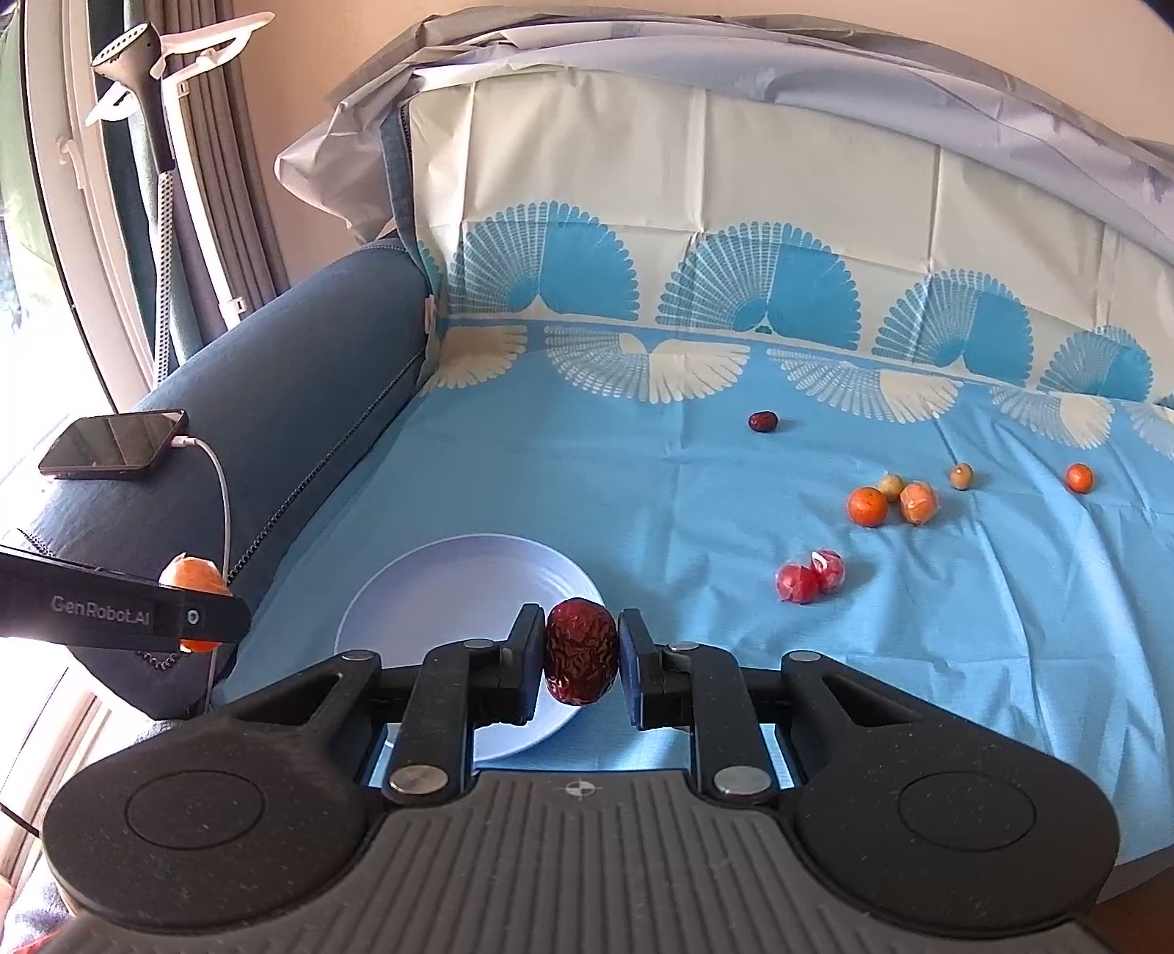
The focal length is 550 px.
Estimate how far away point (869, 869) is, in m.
0.039
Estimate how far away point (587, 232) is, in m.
0.655
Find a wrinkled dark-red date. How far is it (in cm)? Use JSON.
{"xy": [580, 650], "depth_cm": 12.7}
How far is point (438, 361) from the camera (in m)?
0.732
